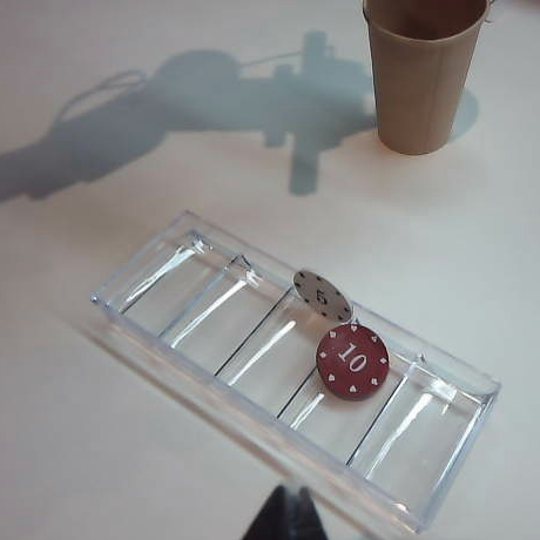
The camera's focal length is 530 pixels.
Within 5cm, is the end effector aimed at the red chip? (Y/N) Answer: N.
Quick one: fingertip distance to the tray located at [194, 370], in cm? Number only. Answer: 20.5
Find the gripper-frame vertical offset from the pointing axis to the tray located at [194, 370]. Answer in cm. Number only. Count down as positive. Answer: 11.0
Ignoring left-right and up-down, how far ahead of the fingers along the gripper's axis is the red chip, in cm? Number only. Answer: 14.9
